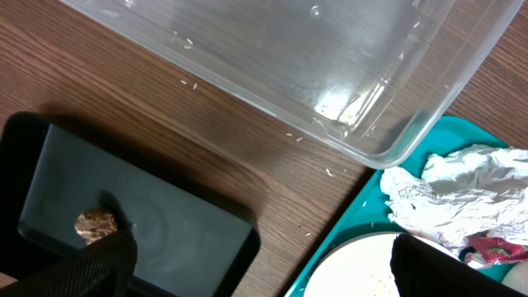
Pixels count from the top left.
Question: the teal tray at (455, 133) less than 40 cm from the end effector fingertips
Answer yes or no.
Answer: Yes.

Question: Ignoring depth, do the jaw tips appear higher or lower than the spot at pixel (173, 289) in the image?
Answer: Higher.

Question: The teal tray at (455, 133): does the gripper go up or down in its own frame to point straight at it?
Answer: Down.

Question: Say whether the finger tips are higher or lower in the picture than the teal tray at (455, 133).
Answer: Lower.

